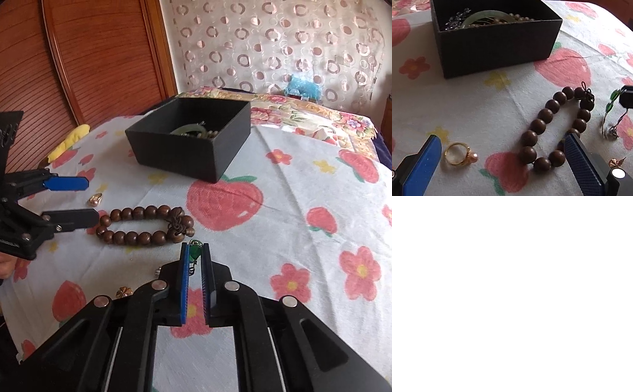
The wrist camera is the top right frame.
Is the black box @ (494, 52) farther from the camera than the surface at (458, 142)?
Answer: Yes.
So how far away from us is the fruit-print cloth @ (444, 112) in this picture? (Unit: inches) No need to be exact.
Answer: Looks like 6in.
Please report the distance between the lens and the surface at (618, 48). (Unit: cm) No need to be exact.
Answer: Estimated at 28cm.
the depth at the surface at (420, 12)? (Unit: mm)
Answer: It's roughly 250mm from the lens.
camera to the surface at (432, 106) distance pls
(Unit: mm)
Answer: I'd estimate 156mm.
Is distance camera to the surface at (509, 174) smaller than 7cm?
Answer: No.
